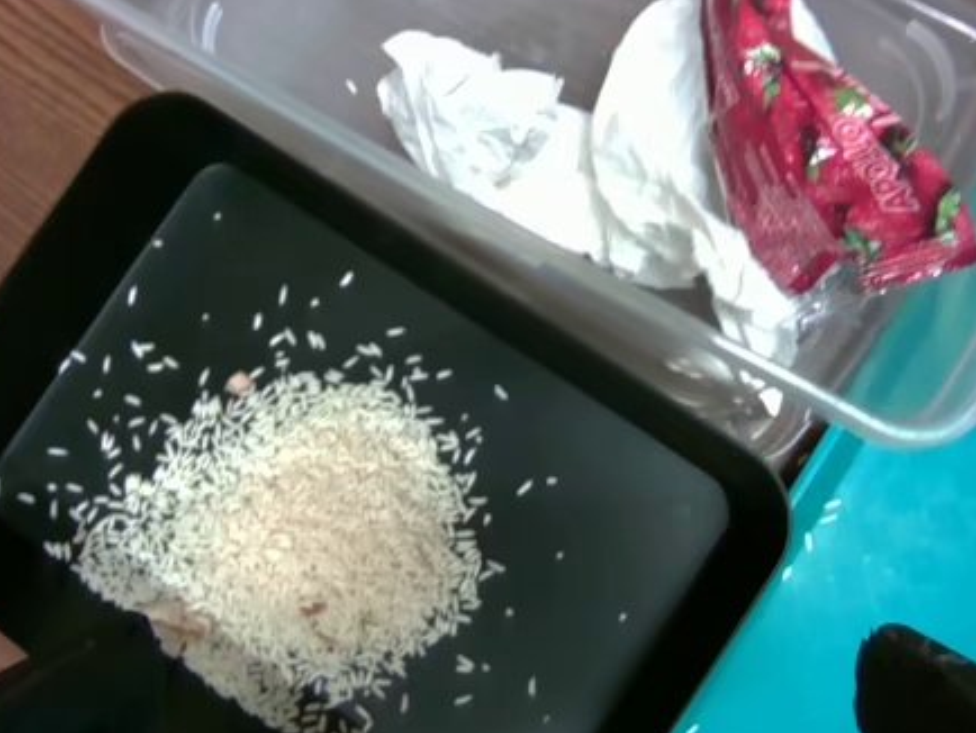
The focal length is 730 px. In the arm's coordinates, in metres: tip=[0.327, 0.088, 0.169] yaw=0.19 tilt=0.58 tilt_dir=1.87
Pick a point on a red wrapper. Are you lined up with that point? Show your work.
Red wrapper: pixel (842, 194)
Spot straight below the gripper: (543, 546)
Gap right in the image: about 0.087 m
Gap up in the image: about 0.107 m
Image right, in the arm's axes = (cos(yaw), sin(yaw)) = (cos(0.19), sin(0.19)) = (0.982, 0.189)
Image up, in the arm's axes = (-sin(yaw), cos(yaw)) = (-0.189, 0.982)
Move = gap right * image right + gap up * image up = 0.087 * (0.982, 0.189) + 0.107 * (-0.189, 0.982) = (0.065, 0.122) m
Target = tip + move = (0.327, 0.088) + (0.065, 0.122) = (0.392, 0.210) m
Length of the move = sqrt(0.065^2 + 0.122^2) = 0.138 m
Lined up (within 0.02 m)? 0.138 >= 0.02, so no
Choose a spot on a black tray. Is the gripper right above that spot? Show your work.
Black tray: pixel (174, 149)
Spot straight below the gripper: (543, 546)
Gap right in the image: about -0.142 m
Gap up in the image: about 0.147 m
Image right, in the arm's axes = (cos(yaw), sin(yaw)) = (cos(0.19), sin(0.19)) = (0.982, 0.189)
Image up, in the arm's axes = (-sin(yaw), cos(yaw)) = (-0.189, 0.982)
Move = gap right * image right + gap up * image up = -0.142 * (0.982, 0.189) + 0.147 * (-0.189, 0.982) = (-0.167, 0.118) m
Target = tip + move = (0.327, 0.088) + (-0.167, 0.118) = (0.160, 0.206) m
Length of the move = sqrt((-0.167)^2 + 0.118^2) = 0.204 m
Lined up (within 0.02 m)? 0.204 >= 0.02, so no
